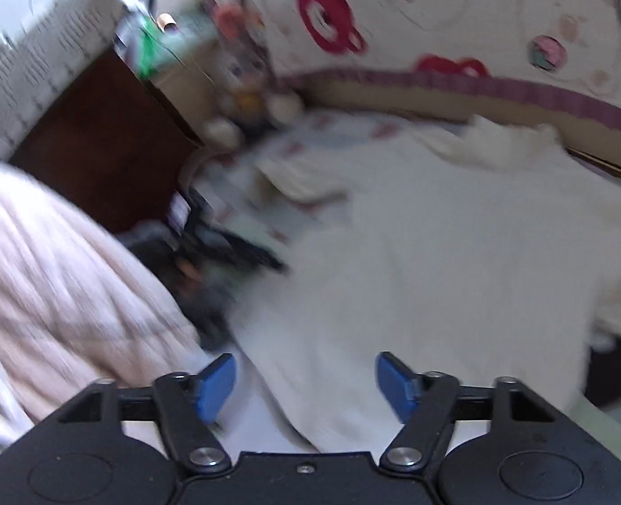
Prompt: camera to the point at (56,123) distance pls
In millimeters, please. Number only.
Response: 650

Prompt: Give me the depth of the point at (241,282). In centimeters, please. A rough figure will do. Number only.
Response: 60

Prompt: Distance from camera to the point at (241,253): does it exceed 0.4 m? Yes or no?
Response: Yes

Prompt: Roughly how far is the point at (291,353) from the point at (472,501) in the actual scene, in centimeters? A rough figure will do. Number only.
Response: 45

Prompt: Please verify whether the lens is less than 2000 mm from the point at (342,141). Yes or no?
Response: Yes

